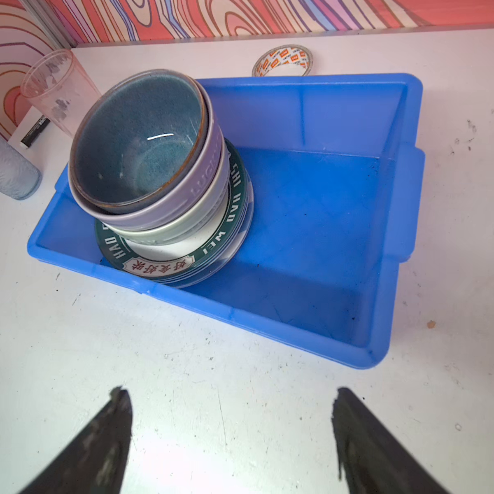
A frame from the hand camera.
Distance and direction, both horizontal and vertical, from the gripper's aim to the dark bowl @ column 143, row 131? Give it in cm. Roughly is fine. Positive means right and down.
[-10, -6]
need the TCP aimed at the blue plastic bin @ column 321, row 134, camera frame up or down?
up
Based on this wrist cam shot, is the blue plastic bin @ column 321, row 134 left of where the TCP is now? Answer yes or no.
No.
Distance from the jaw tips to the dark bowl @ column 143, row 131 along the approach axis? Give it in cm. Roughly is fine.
27
